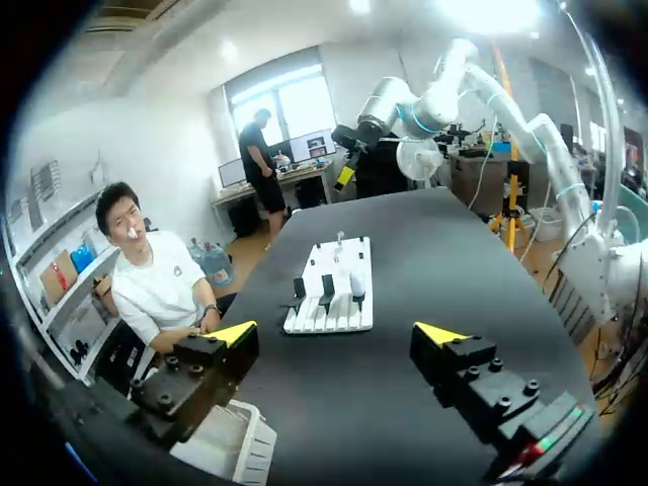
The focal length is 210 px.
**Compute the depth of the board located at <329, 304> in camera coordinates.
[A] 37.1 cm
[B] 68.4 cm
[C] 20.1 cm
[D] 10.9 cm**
A

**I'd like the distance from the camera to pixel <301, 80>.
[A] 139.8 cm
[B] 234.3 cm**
B

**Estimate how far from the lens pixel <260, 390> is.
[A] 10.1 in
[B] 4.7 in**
A

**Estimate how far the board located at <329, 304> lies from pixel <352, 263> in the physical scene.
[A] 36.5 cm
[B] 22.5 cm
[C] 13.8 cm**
C

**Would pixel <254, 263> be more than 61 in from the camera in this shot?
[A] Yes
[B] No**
A

